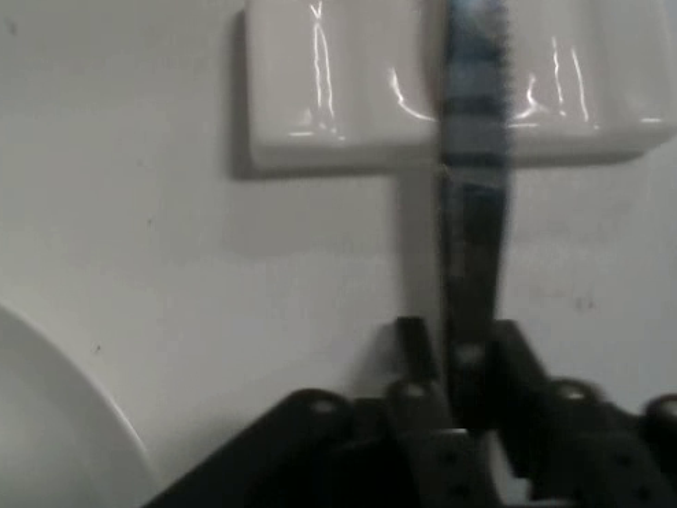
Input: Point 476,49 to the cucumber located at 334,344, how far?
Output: I can't answer that: there isn't a cucumber in the photo.
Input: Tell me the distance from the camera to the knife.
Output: Roughly 0.179 m.
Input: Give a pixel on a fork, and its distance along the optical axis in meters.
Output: I don't see any fork in this image.
